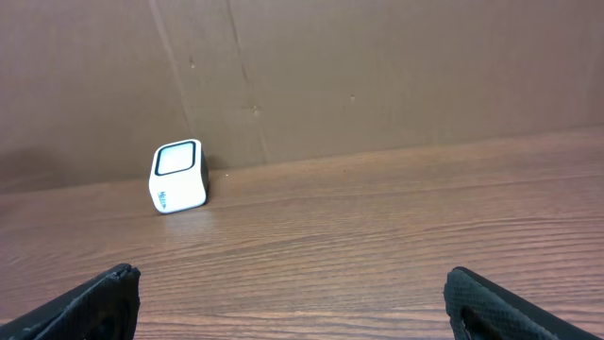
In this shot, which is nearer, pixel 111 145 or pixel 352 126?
pixel 352 126

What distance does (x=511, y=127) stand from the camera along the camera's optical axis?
0.561 m

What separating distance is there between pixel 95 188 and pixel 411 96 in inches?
28.01

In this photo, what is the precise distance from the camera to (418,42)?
519 mm

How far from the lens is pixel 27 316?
0.204 feet

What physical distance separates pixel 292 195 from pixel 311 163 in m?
0.121

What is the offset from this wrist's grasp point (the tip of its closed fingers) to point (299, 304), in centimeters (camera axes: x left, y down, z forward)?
(-0.1, 10.4, 21.8)

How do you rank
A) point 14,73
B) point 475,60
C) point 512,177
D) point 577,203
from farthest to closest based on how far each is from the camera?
point 14,73, point 475,60, point 512,177, point 577,203

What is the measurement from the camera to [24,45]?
2.017ft

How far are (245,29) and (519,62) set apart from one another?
47.4cm

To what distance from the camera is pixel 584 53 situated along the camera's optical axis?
1.621ft

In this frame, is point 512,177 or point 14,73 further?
point 14,73

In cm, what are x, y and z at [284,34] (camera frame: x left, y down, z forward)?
(2.6, -23.8, 54.1)

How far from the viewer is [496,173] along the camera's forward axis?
46.6 centimetres

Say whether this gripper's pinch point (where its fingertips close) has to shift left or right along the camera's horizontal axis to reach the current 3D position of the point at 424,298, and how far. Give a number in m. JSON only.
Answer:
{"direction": "right", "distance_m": 0.120}

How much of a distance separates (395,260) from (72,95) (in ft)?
2.357

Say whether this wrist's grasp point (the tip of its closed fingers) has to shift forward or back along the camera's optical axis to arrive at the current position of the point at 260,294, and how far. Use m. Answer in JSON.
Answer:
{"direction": "forward", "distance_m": 0.240}

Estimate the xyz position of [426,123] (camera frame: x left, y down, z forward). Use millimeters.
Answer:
(-240, -86, 578)

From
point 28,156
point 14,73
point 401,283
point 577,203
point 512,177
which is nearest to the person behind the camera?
point 401,283

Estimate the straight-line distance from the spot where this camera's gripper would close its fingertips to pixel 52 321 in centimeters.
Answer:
6.0

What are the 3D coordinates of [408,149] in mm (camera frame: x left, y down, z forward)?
(-212, -37, 597)

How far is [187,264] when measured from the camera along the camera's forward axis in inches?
15.72

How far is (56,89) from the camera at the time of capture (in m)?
0.649

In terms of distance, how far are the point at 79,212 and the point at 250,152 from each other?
1.177 ft

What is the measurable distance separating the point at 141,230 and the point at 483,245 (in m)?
0.490

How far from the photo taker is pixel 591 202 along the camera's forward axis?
1.217 ft
